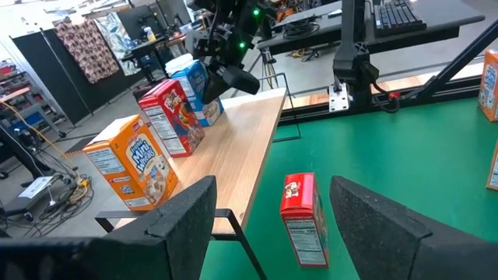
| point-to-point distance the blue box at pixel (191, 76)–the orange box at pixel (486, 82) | 22.9 inches |
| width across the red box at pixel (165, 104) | 2.9 inches |
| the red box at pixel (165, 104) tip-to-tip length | 5.0 inches |
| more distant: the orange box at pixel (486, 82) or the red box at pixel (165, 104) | the orange box |
